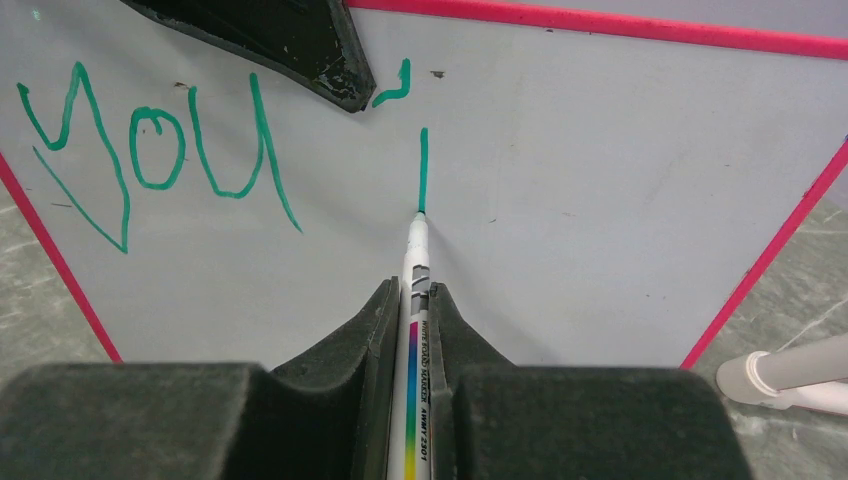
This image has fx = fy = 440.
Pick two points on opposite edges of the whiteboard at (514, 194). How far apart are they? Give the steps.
True size: about 33.7 cm
Edges: (14, 176), (795, 205)
Size in the image = sqrt((795 - 14)^2 + (205 - 176)^2) = 782 px
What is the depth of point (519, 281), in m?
0.216
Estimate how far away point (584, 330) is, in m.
0.238
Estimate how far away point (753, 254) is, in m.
0.200
